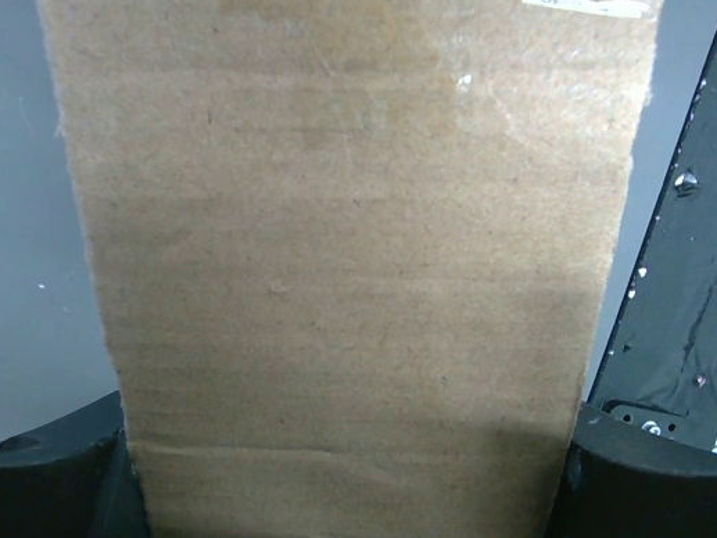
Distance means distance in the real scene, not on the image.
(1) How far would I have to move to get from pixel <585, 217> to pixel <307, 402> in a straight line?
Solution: 3 cm
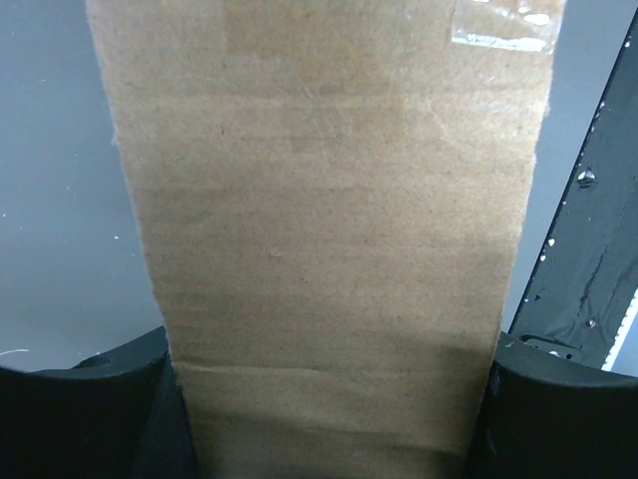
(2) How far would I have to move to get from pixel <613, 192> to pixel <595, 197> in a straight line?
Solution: 2 cm
